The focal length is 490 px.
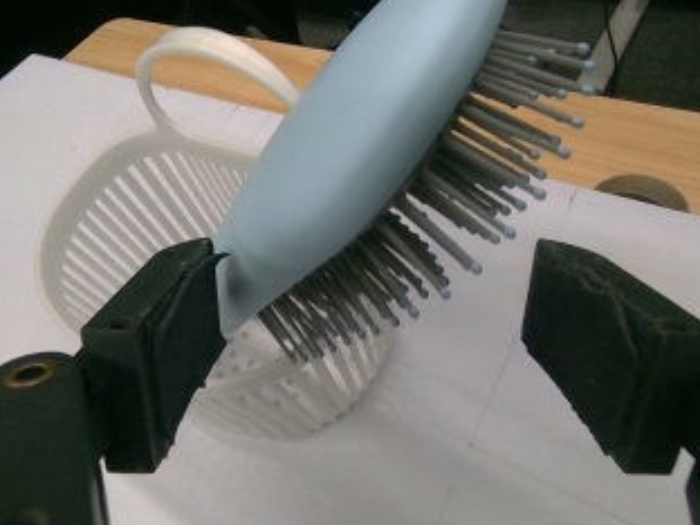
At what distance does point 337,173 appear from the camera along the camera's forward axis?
8.7cm

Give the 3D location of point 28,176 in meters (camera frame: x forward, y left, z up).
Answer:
(0.362, 0.247, 0.066)

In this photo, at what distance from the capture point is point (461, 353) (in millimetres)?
228

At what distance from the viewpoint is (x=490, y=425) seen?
0.684 feet

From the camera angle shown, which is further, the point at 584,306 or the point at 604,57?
the point at 604,57

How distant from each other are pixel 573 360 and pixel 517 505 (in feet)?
0.423

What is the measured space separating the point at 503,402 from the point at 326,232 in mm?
156

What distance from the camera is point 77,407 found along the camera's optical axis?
0.060m

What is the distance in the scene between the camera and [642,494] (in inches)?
7.32

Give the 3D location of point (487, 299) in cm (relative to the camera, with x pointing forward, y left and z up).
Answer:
(24.0, -6.7, -1.8)

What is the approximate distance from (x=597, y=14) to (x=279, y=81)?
5.174 ft

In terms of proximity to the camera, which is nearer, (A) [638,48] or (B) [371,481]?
(B) [371,481]

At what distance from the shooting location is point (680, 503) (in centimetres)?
18.3

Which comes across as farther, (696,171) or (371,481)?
(696,171)

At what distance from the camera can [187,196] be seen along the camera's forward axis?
23.3cm

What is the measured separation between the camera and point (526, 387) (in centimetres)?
21.5

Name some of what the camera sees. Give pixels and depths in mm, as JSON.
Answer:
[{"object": "basket", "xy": [99, 216], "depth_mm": 214}]

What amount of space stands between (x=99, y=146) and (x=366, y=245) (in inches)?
13.51
